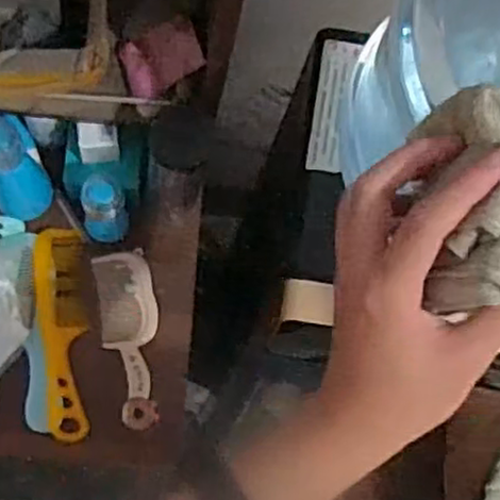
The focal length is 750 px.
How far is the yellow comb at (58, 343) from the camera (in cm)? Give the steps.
Edges: (55, 228), (70, 444)
Real size ≈ 20.9 cm
Apparent size = √((70 − 55)² + (444 − 228)²) = 217 px
Depth = focal length × real size ÷ apparent size = 750 × 20.9 ÷ 217 = 72.2 cm
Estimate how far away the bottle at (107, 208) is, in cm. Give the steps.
Edges: (98, 171), (110, 245)
Real size ≈ 6.8 cm
Apparent size = √((110 − 98)² + (245 − 171)²) = 75 px
Depth = focal length × real size ÷ apparent size = 750 × 6.8 ÷ 75 = 68.0 cm
